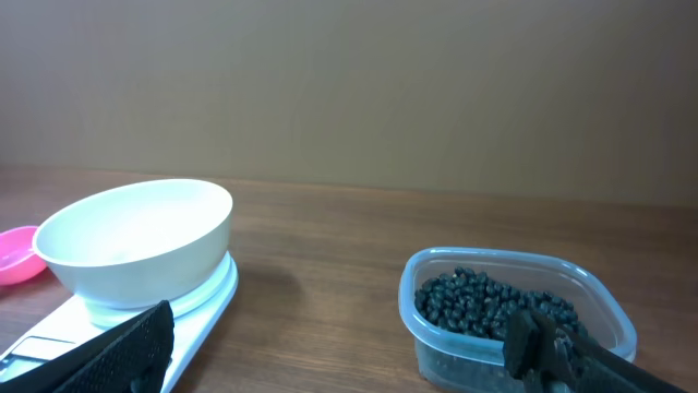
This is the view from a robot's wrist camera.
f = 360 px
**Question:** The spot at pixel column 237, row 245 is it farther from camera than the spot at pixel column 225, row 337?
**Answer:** Yes.

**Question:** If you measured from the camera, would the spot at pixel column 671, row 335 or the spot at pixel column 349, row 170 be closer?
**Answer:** The spot at pixel column 671, row 335.

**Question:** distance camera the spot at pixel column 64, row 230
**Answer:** 331 mm.

